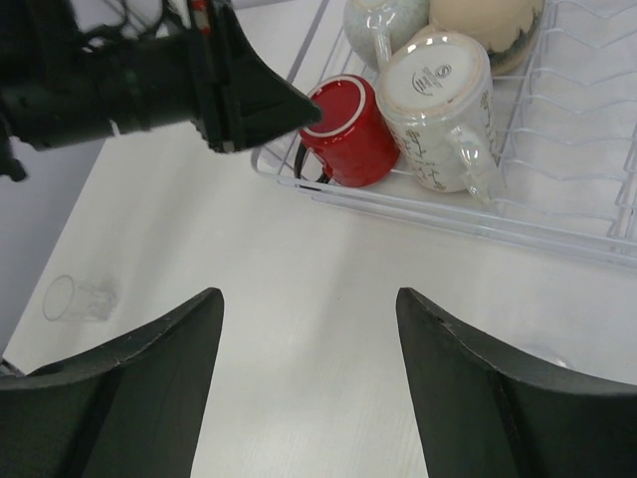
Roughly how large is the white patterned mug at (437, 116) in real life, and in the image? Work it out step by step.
Physical span ~ 13.6 cm
Edges: (429, 36), (445, 191)
Apparent span = sqrt((445 - 429)**2 + (191 - 36)**2) = 156 px
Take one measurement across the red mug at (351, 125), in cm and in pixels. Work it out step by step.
Physical span ~ 11.0 cm
Edges: (342, 184), (360, 78)
Apparent span = sqrt((360 - 342)**2 + (184 - 78)**2) = 108 px
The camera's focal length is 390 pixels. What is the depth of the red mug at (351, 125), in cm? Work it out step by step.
Depth = focal length * physical span / apparent span = 390 * 11.0 / 108 = 39.7 cm
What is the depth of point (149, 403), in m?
0.084
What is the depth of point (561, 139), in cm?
37.1
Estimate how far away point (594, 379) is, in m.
0.071
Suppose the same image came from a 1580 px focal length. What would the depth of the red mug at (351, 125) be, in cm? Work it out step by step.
Depth = focal length * physical span / apparent span = 1580 * 11.0 / 108 = 160.9 cm
